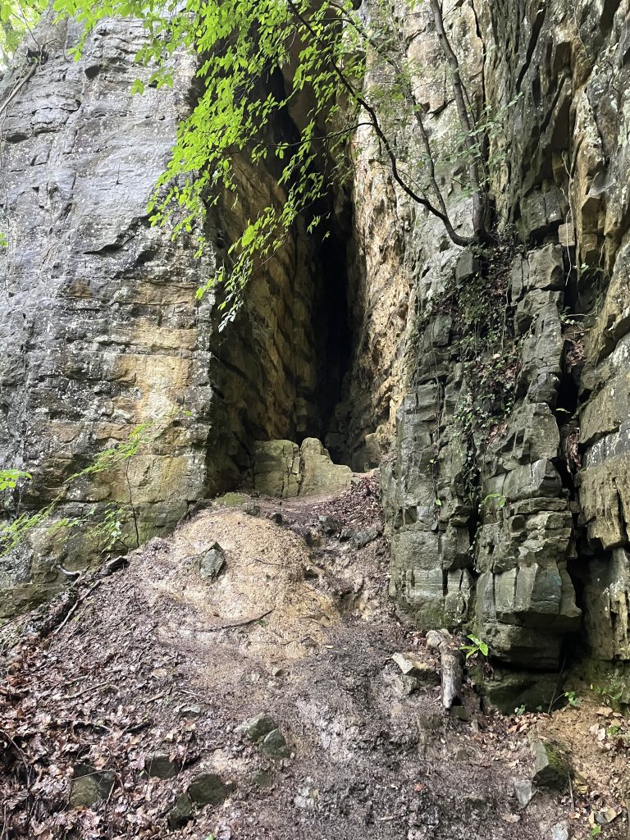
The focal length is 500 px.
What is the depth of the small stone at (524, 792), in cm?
383.2
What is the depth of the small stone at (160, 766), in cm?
417.6
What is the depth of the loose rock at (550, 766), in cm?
384.0
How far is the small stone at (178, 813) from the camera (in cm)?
383.4
